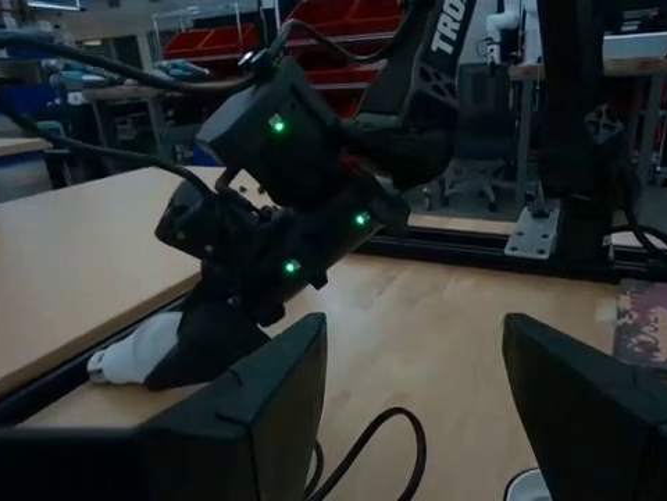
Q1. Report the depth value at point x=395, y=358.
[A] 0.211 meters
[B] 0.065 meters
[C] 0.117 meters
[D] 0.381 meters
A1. D

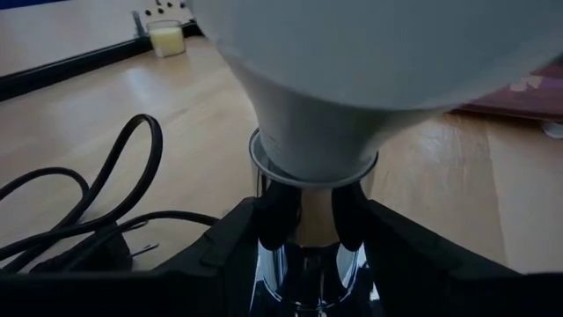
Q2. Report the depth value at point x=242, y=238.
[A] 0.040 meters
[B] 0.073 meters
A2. B

